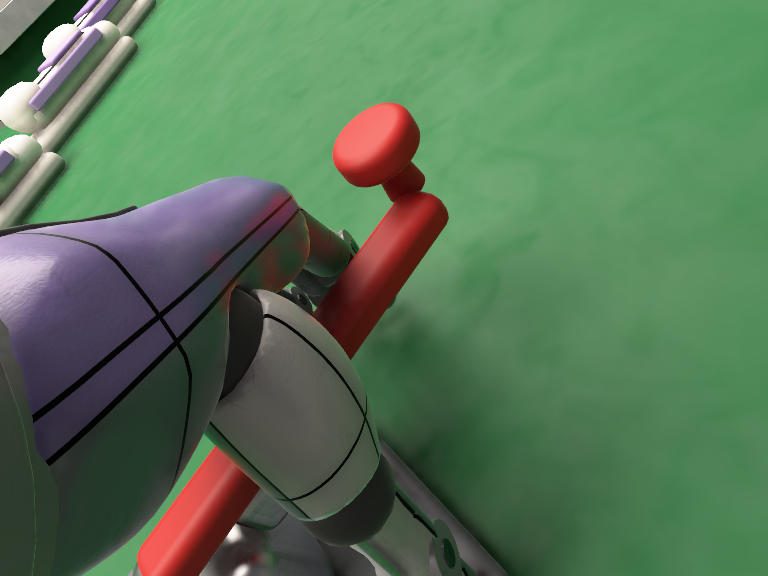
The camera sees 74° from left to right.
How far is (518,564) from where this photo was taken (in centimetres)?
15.4

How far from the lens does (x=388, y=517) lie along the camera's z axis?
109 millimetres

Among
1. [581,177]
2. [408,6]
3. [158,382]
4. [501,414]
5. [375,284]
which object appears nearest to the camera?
[158,382]

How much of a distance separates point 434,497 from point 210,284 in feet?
0.413

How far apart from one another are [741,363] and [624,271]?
0.049 m

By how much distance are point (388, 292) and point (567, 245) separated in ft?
0.299

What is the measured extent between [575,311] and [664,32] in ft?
0.504

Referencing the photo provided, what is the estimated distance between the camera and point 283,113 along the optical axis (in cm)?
42.4

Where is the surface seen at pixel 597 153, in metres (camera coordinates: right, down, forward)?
(0.094, -0.059, 0.223)

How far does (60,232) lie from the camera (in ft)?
0.234

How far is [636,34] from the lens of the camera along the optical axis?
0.821 ft

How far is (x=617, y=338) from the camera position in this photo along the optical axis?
17.5cm

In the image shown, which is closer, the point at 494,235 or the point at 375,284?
the point at 375,284

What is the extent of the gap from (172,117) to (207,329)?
1.925 feet

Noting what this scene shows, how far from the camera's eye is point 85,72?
0.834 m

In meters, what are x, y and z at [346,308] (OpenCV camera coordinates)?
(-0.011, 0.006, 0.151)

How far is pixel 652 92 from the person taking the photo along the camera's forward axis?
22.5cm

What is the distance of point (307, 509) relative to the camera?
3.92 inches

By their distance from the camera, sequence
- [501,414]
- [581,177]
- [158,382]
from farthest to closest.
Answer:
[581,177], [501,414], [158,382]

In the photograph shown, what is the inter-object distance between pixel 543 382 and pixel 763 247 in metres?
0.083

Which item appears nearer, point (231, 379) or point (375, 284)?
point (231, 379)

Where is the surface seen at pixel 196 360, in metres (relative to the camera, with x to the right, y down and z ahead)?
(-0.026, 0.010, 0.071)

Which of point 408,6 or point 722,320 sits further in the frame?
point 408,6
